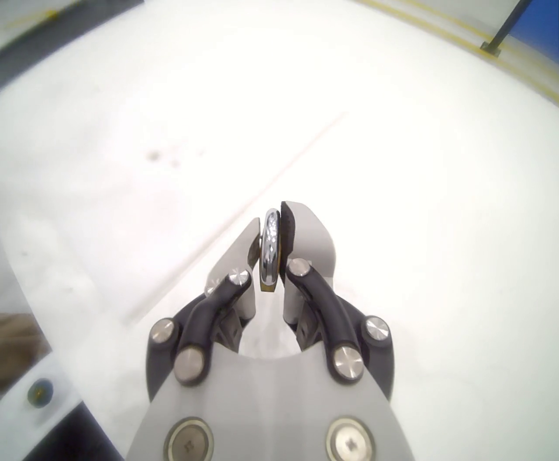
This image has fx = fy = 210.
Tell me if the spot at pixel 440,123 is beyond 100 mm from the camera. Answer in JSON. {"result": true}
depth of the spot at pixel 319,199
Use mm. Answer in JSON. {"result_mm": 201}
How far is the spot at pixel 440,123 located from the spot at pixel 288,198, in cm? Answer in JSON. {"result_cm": 20}
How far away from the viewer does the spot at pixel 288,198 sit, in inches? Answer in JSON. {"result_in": 8}
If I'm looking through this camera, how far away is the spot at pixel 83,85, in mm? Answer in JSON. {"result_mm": 272}
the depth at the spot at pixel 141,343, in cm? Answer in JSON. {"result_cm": 16}
